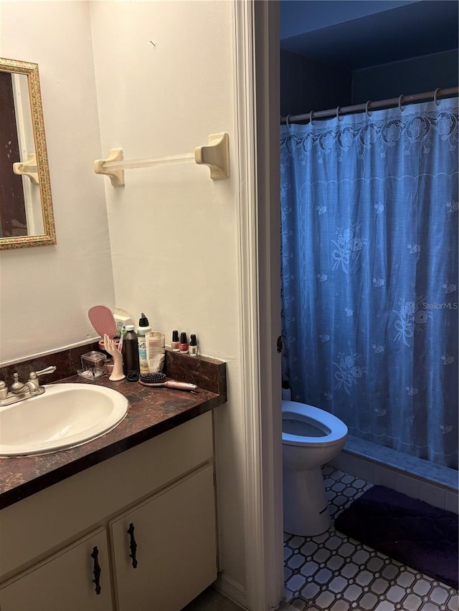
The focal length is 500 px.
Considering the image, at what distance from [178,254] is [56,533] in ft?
2.85

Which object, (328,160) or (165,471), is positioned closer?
(165,471)

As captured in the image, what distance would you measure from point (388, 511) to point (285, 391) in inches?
28.2

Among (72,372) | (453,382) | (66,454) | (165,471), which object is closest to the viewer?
(66,454)

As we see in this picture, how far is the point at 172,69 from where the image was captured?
1495mm

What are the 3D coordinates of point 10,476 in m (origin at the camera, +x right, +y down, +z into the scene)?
(-0.51, 0.40, 1.15)

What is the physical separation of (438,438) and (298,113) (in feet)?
5.88

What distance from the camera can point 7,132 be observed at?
59.9 inches

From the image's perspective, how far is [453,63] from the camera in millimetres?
2816

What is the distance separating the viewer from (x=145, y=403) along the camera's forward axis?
151 centimetres

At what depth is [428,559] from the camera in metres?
1.90

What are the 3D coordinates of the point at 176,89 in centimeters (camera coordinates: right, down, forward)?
(-16, -65, 150)

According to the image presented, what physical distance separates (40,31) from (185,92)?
20.5 inches

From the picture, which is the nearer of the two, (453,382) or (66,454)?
(66,454)

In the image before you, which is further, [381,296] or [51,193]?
[381,296]

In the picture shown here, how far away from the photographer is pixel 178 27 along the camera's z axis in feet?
4.75

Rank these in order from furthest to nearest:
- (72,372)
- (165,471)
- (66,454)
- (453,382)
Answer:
(453,382) > (72,372) > (165,471) > (66,454)

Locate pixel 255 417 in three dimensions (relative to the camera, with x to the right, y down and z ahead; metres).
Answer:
(0.08, 0.34, 1.53)

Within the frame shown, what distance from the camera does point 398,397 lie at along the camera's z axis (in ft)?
7.91

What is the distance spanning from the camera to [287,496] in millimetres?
2117

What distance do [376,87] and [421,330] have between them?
169 centimetres

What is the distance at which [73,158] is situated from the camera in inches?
67.1

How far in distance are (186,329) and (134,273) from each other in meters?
0.30
